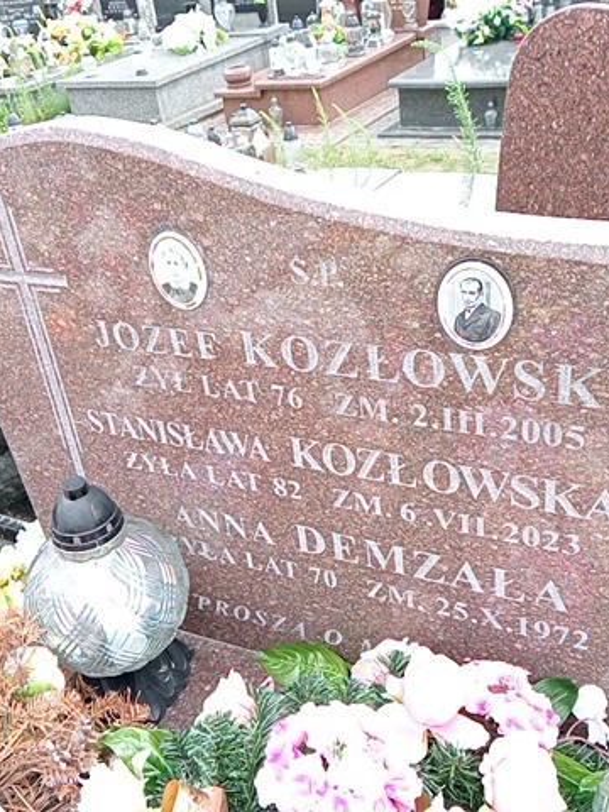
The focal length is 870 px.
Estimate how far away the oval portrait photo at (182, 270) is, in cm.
103.6
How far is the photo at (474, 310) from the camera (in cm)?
89.6
